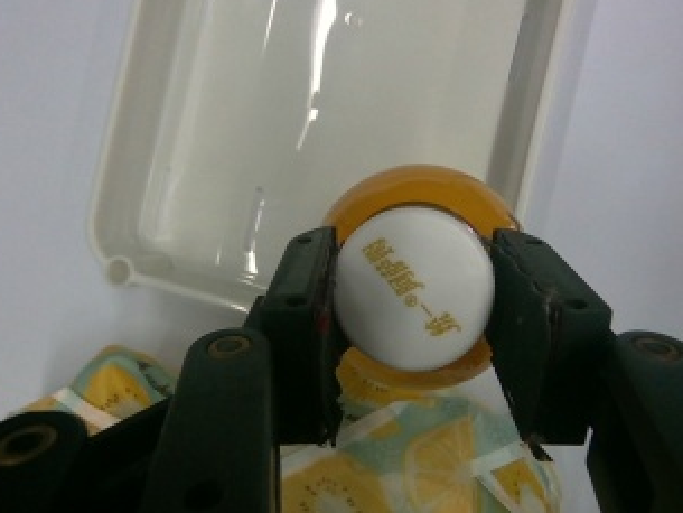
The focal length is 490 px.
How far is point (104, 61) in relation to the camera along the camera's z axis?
0.290 metres

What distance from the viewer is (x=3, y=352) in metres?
0.305

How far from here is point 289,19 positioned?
265 millimetres

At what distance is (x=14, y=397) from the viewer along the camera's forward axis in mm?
304

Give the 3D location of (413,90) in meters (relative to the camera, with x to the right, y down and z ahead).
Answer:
(0.038, -0.087, 0.253)

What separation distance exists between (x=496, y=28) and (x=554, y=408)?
22.6 centimetres

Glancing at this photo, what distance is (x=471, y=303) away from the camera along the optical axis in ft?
0.301

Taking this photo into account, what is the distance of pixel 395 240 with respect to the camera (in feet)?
0.308

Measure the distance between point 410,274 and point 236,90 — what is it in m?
0.214

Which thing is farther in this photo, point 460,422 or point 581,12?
point 581,12

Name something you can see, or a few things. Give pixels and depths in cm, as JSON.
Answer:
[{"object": "bottle", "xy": [410, 285], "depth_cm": 9.3}]

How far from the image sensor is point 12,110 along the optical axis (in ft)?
0.990

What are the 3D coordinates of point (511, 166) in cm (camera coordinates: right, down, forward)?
(8.7, -4.6, 24.2)

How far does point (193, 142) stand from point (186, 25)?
0.209 feet

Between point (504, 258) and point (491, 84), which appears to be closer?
point (504, 258)

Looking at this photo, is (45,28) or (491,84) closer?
(491,84)

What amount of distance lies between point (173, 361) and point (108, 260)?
7.1 cm

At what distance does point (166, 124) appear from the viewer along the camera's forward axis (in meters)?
0.274
